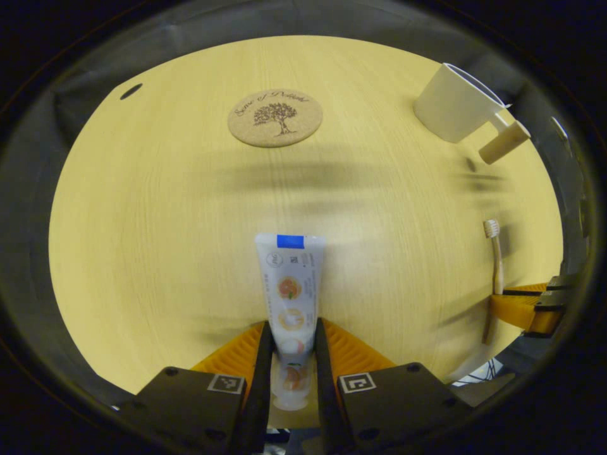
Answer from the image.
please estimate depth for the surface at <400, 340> It's 14.1 cm away.
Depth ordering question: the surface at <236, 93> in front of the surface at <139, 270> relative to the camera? no
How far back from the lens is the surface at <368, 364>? The surface at <368, 364> sits about 7.6 cm away.
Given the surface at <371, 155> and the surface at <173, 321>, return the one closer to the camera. The surface at <173, 321>, I think.
